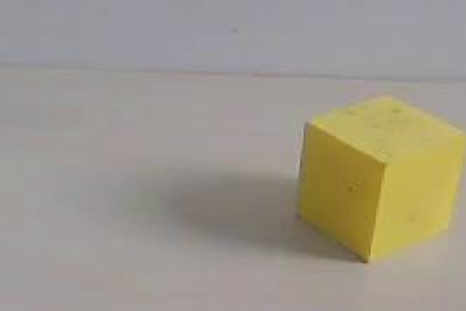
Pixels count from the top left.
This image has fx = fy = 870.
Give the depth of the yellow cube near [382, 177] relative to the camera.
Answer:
Maybe 0.428m.
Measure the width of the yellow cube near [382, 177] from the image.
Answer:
Just about 0.085m.
